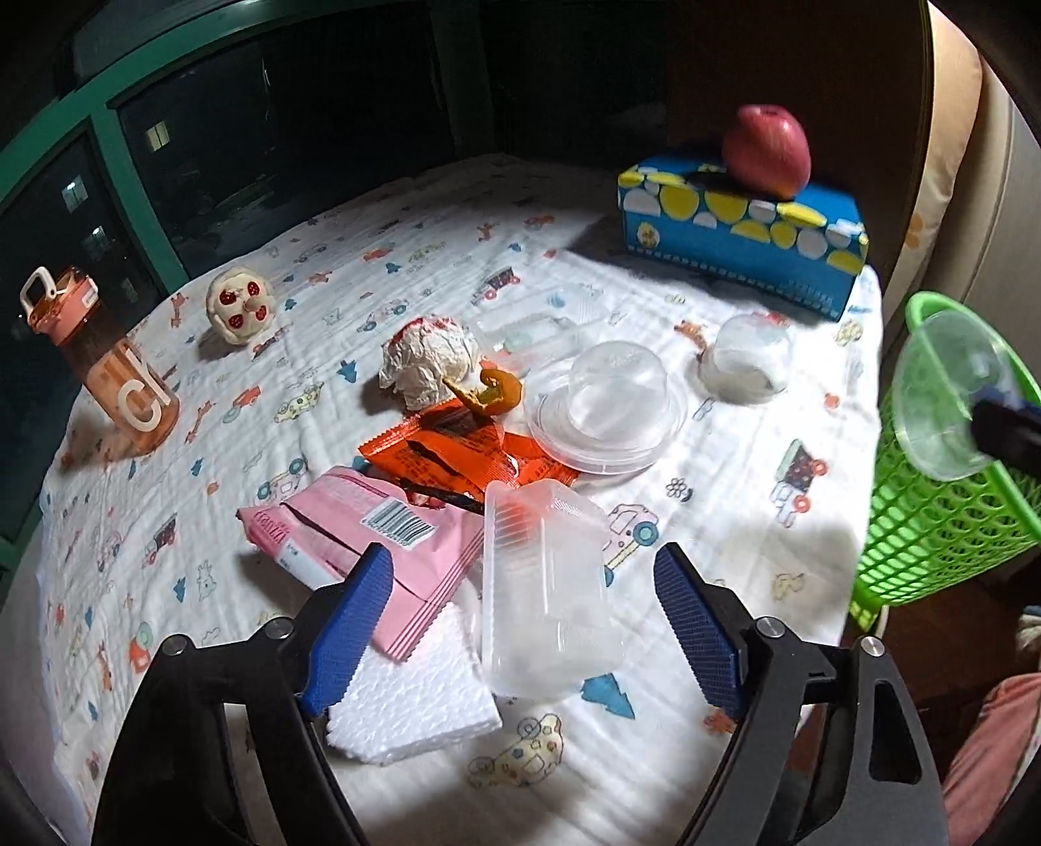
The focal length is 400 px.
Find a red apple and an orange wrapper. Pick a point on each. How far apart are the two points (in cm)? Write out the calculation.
Red apple: pixel (764, 148), depth: about 19.5 cm
Orange wrapper: pixel (446, 448), depth: about 20.4 cm
Offset across the image: about 31.4 cm
Depth offset = 20.4 - 19.5 = 0.9 cm
Total distance = sqrt(offset across the image^2 + depth offset^2) = sqrt(31.4^2 + 0.9^2) = 31.4 cm
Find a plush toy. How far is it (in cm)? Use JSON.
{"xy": [240, 304], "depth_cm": 31.7}
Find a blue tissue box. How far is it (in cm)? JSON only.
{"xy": [684, 213], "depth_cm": 27.1}
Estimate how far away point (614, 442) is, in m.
0.215
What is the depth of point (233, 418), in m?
0.285
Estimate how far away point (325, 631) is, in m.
0.070
